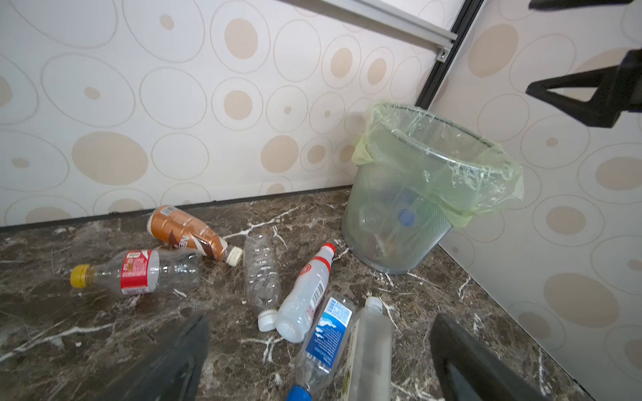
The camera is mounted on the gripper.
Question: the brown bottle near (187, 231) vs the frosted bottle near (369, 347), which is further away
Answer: I think the brown bottle.

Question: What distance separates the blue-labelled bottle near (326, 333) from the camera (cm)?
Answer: 32.4 centimeters or so.

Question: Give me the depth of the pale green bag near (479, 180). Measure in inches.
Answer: It's about 12.7 inches away.

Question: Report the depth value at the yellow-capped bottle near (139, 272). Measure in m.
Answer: Approximately 0.321 meters.

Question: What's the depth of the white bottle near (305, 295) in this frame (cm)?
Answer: Roughly 35.7 centimeters.

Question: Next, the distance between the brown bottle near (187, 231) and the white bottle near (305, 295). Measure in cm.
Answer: roughly 23.1 centimeters

